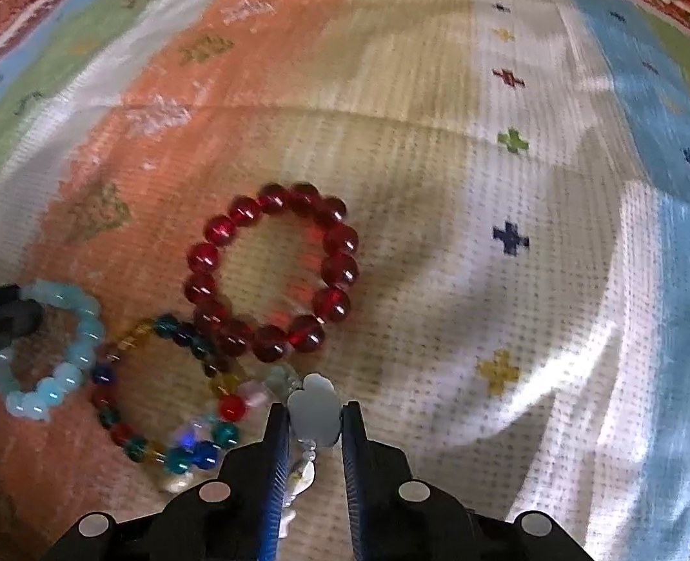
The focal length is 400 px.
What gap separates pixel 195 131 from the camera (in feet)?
0.61

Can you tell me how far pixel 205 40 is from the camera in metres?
0.23

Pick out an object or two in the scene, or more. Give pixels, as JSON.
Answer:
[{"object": "multicoloured bracelet", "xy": [168, 405]}, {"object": "red bracelet", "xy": [275, 269]}, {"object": "pale bracelet", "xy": [316, 411]}]

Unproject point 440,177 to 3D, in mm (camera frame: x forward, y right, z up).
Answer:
(165, 42, 45)

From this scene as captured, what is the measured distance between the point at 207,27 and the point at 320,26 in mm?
86

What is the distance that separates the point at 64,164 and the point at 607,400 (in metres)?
0.29

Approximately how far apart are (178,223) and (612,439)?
20.1 centimetres

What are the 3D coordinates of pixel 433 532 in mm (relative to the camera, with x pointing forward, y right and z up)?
(59, 17, -45)

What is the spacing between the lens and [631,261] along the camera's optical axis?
0.14m

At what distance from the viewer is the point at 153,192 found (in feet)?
0.56

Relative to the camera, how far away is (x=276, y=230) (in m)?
0.16

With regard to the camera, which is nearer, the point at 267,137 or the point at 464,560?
the point at 464,560

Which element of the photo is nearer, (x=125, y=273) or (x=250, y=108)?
(x=125, y=273)

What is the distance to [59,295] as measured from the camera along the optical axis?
146 millimetres

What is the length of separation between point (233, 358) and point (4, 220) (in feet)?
0.57

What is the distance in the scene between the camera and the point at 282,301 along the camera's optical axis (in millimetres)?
145

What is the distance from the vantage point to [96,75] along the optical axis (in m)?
0.22

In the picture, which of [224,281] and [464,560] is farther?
[224,281]
